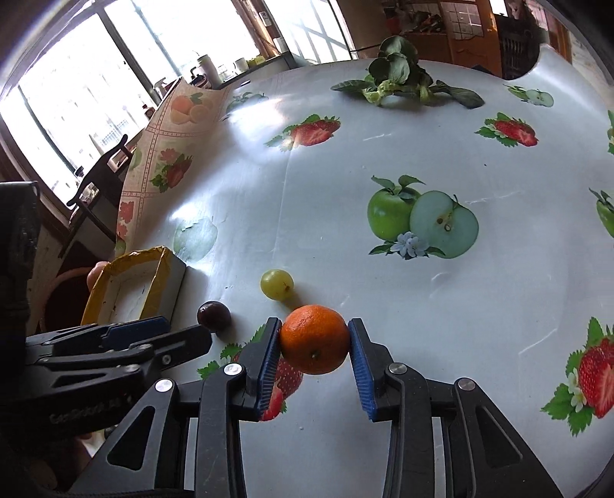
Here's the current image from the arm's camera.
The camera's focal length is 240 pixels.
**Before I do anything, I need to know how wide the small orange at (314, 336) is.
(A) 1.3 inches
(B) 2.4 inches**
A

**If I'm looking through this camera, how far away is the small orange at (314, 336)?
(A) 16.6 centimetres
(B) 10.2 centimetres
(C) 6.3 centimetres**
B

